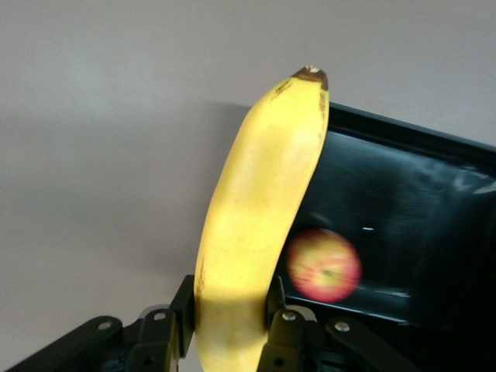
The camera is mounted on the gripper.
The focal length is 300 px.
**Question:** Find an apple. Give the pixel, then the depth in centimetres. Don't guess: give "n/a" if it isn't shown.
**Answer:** (324, 265), 30.4 cm

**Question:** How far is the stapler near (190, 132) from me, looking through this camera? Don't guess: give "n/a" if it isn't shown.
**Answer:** n/a

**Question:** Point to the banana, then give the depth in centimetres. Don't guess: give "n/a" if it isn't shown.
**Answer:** (263, 201), 12.1 cm

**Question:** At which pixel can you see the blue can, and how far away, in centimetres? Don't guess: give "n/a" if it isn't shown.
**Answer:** n/a

